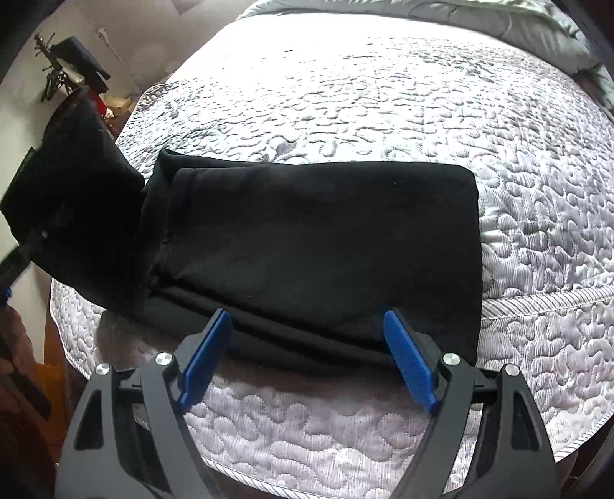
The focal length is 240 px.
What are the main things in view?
Bed, quilted cover, black cloth, pale green bedding, gripper fingers

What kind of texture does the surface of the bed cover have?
Quilted, with wavy stitching

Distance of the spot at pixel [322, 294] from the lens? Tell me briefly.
The depth is 156 mm.

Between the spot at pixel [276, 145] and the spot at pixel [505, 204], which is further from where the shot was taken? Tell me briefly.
The spot at pixel [276, 145] lies farther out.

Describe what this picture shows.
A gripper with blue pads on its fingers is held over a partly folded black cloth lying on a bed with a shiny, quilted silver-grey cover.

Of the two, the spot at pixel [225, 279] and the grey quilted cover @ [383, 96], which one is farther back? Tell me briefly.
the grey quilted cover @ [383, 96]

